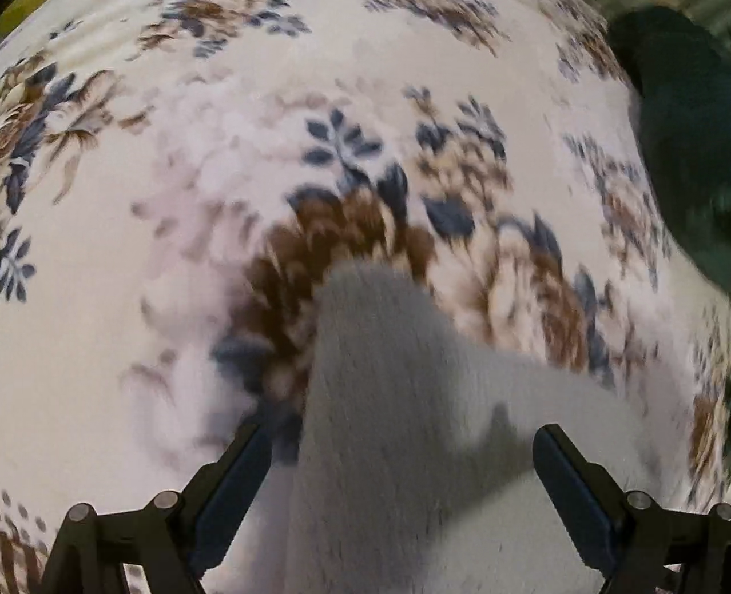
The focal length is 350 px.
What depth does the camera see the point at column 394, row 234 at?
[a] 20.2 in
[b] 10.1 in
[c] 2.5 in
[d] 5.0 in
[b]
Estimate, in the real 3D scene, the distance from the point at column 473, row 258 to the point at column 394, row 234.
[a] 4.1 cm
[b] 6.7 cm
[b]
